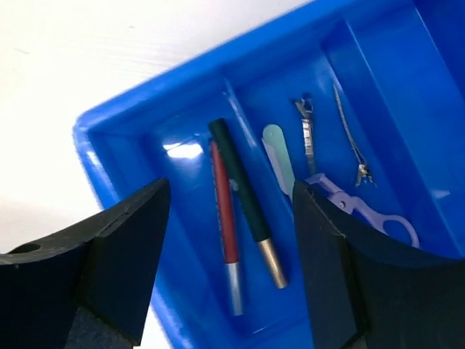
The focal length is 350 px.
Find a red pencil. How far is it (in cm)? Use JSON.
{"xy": [221, 175], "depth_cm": 25.3}
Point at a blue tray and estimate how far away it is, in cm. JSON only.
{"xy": [409, 44], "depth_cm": 26.7}
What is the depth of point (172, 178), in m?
0.265
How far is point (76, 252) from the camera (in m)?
0.072
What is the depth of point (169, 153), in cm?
26.5
